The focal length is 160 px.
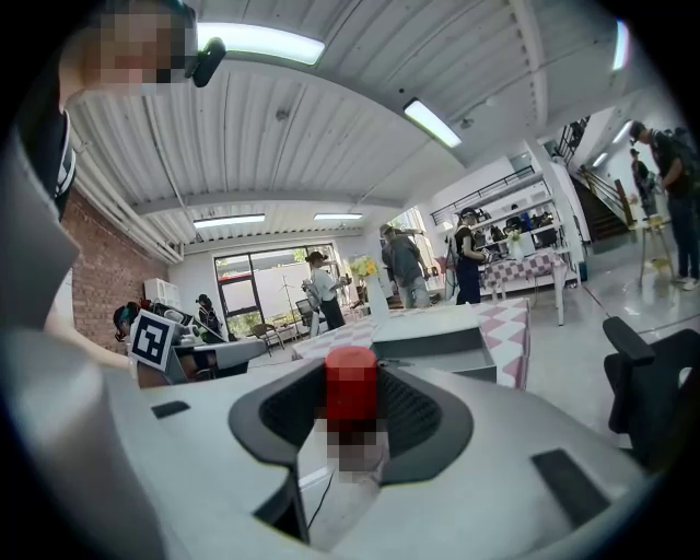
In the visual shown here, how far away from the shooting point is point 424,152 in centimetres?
242.6

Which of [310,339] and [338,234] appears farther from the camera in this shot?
[338,234]

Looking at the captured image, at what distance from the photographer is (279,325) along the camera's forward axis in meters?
4.231

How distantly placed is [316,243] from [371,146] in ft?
10.347

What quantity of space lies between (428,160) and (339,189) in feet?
6.174

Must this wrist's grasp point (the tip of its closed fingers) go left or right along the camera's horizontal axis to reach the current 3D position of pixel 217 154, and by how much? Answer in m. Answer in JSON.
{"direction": "left", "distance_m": 1.655}

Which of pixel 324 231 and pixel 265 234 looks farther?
pixel 324 231

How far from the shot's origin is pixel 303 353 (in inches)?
23.96

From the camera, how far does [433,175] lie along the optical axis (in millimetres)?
3238

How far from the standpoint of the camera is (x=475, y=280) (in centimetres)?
167.1

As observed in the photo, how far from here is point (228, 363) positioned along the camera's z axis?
0.182m

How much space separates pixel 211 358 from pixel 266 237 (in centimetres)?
471.2

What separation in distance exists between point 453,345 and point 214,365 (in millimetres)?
424

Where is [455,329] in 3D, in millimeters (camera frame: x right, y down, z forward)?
(211, 107, 290)

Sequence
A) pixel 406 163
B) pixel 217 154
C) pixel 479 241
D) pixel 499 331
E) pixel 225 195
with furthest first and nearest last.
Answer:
pixel 479 241 → pixel 406 163 → pixel 225 195 → pixel 217 154 → pixel 499 331

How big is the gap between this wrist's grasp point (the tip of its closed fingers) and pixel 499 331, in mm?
447

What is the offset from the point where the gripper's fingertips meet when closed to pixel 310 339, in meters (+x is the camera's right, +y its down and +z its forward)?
(-0.196, 0.269, 0.696)

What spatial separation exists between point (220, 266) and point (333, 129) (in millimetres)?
4208

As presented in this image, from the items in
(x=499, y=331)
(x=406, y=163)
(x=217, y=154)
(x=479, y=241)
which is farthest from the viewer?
(x=479, y=241)

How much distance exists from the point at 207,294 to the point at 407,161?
535.3 centimetres

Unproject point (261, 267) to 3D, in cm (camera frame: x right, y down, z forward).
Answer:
(-244.8, -25.6, 428.9)

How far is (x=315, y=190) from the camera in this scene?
3.024m

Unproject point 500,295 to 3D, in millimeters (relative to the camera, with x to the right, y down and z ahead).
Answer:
(2798, 359, 2442)

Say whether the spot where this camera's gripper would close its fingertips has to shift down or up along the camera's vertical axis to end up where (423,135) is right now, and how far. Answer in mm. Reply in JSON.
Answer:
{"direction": "up", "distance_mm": 2068}

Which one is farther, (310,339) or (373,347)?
(310,339)

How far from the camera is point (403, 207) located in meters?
4.382

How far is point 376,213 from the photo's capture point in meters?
4.968
